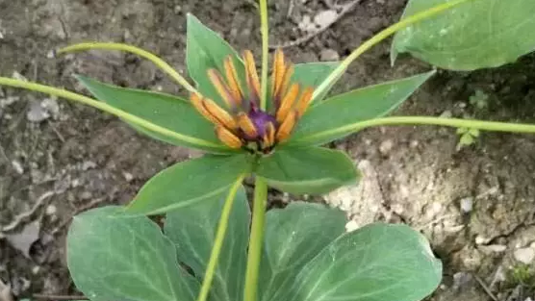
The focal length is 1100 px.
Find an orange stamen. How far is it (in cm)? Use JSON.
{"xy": [251, 76], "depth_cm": 31.9}
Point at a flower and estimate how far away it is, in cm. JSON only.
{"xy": [249, 106], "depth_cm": 32.3}
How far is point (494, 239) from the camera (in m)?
0.53
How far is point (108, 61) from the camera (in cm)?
55.8
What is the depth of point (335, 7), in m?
0.57
